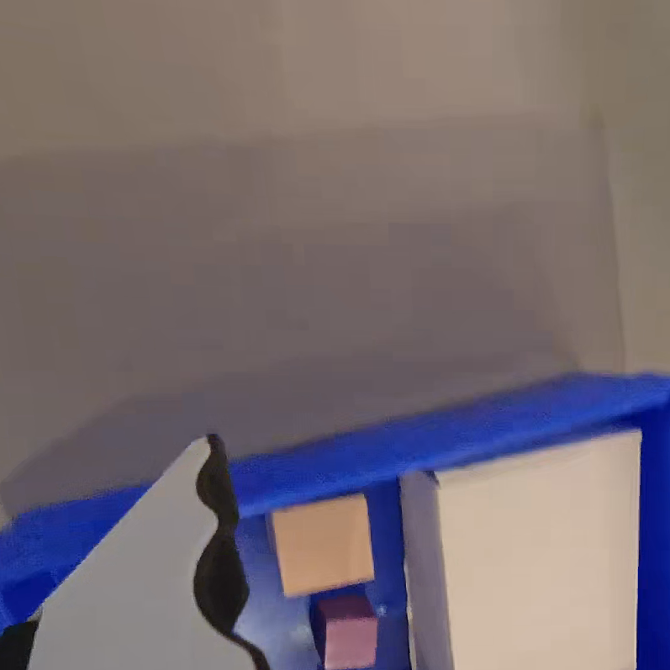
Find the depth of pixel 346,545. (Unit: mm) 283 millimetres
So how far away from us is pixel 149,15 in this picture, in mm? 298 millimetres
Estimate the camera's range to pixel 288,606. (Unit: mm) 322 millimetres
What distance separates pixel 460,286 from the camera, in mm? 330 millimetres
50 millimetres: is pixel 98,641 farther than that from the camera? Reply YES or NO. YES
